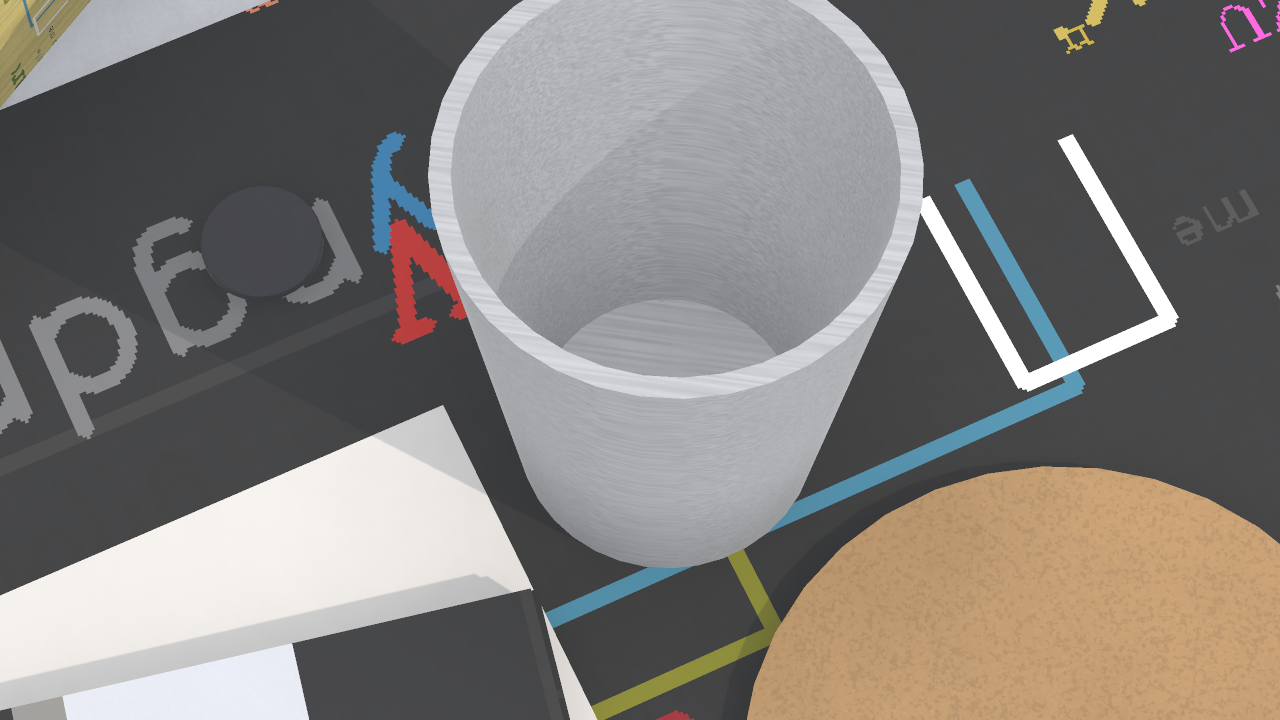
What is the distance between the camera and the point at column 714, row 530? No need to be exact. Roughly 56 centimetres from the viewpoint.
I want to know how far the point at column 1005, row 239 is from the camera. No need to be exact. 60 centimetres, roughly.
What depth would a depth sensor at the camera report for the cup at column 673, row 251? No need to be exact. I'd say 58 centimetres.
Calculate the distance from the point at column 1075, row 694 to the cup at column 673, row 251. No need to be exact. Around 9 centimetres, point to point.
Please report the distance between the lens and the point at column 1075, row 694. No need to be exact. Estimated at 57 centimetres.
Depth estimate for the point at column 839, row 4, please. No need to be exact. The depth is 62 centimetres.
